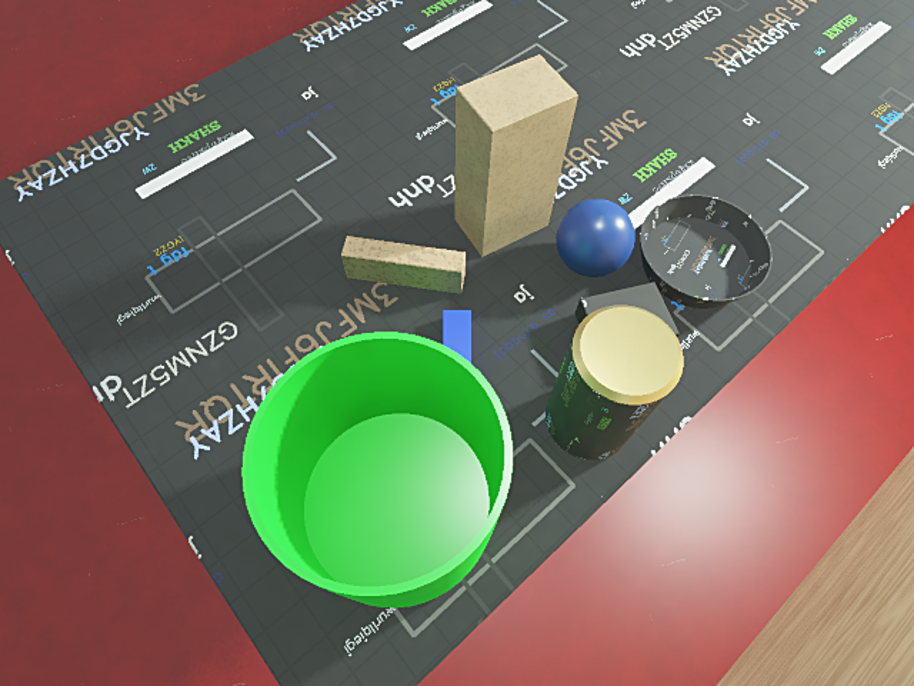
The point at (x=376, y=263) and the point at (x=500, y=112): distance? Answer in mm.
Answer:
157 mm
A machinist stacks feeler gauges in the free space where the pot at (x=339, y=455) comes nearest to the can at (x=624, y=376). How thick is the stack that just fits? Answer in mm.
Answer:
52 mm
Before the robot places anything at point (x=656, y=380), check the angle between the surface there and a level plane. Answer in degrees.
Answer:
1 degree
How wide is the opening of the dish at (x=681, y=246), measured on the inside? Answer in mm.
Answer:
107 mm
